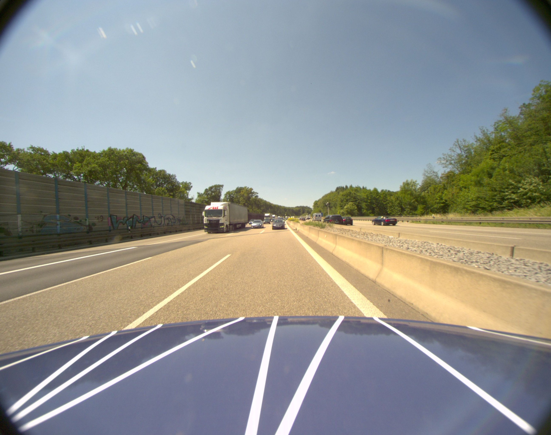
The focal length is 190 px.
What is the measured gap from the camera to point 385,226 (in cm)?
2491

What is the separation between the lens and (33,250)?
12.1 m

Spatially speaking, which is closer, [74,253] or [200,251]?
[200,251]

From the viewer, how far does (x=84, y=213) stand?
609 inches

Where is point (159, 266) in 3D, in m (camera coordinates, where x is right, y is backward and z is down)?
(-4.44, -7.35, 1.77)

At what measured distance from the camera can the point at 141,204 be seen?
2186 centimetres

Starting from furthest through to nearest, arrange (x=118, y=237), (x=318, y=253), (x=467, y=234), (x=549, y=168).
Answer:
(x=549, y=168), (x=118, y=237), (x=467, y=234), (x=318, y=253)

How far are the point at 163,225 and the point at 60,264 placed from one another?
1777cm

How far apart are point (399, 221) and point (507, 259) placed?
70.4 ft

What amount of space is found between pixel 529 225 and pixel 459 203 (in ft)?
61.1

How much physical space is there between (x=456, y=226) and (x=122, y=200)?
114 ft

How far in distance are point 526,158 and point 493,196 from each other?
4840 mm

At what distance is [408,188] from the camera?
146ft

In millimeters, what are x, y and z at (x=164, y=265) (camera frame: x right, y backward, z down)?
(-4293, -7429, 1768)

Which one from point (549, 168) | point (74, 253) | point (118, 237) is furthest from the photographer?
point (549, 168)

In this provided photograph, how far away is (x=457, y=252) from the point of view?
15.9ft

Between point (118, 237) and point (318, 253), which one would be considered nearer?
point (318, 253)

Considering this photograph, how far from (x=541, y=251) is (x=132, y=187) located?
7242 cm

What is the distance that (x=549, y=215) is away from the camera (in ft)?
56.0

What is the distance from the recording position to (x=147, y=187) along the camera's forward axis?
5119 cm

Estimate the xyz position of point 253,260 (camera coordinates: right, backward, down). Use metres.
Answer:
(-0.95, -7.91, 1.65)

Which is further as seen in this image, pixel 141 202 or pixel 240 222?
pixel 240 222

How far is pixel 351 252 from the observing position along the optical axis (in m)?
6.22
